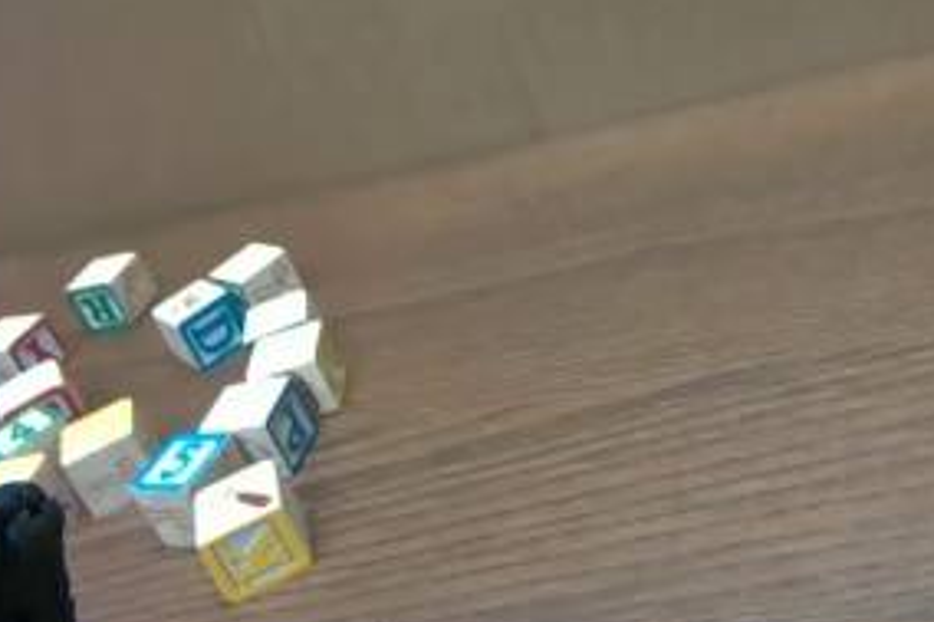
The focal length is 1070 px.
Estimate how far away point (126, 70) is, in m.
0.682
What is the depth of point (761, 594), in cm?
31.3
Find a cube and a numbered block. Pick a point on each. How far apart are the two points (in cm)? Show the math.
Cube: pixel (251, 518), depth ~ 36.5 cm
Numbered block: pixel (113, 291), depth ~ 58.3 cm
Difference in the image plane ~ 16.0 cm
Depth difference = 58.3 - 36.5 = 21.8 cm
Distance = sqrt(difference in the image plane**2 + depth difference**2) = sqrt(16.0**2 + 21.8**2) = 27.0 cm
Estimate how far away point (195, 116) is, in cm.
69.1
